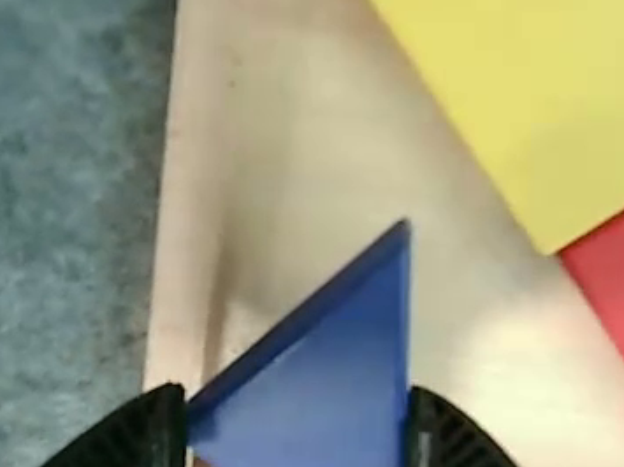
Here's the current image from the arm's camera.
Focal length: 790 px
[INFO] the blue triangle located at column 320, row 411 z distance from camera: 0.11 m
[INFO] point column 71, row 188 depth: 0.13 m
[INFO] point column 18, row 16 z-depth: 0.12 m
